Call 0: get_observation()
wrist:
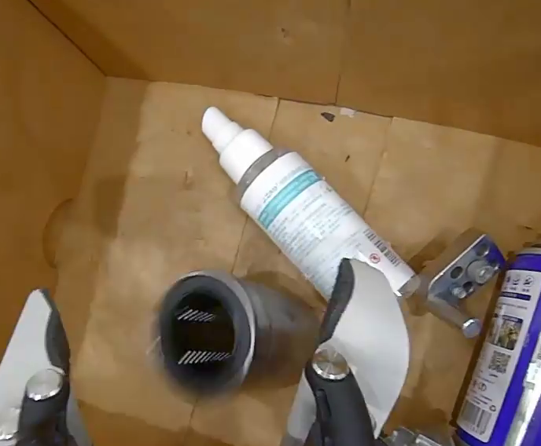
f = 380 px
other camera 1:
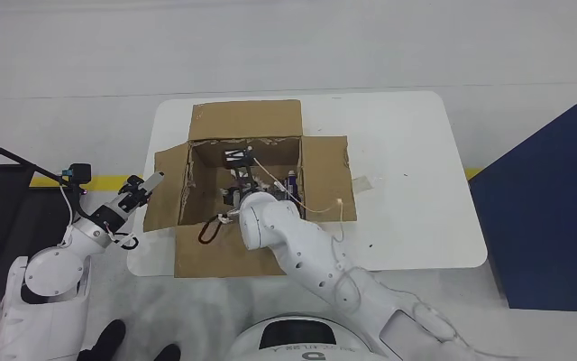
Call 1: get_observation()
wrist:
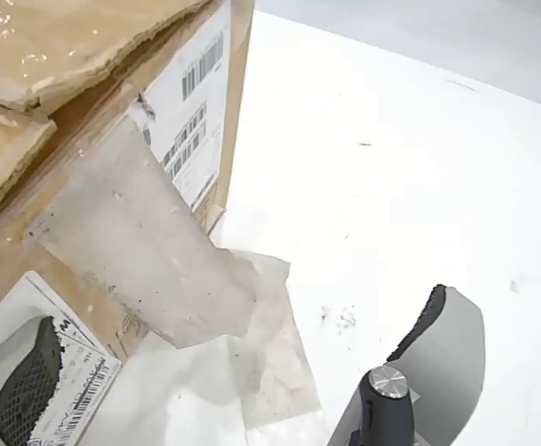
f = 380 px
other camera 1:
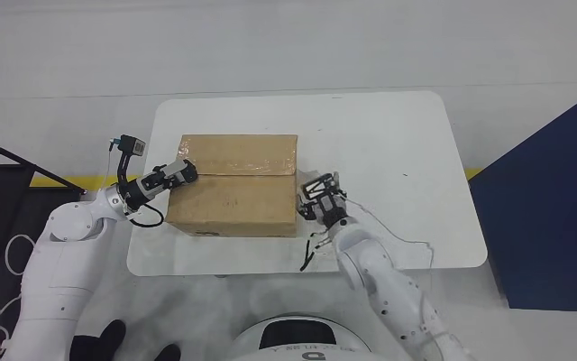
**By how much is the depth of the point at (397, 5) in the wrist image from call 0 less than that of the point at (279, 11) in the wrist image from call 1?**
166.2 centimetres

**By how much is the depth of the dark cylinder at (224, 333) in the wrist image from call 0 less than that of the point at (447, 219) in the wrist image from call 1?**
16.9 centimetres

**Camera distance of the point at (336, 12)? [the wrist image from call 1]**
186.2 centimetres

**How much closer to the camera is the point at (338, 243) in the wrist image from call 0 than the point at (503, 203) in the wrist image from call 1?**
15.6 centimetres

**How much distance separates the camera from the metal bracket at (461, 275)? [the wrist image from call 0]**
19.0 centimetres

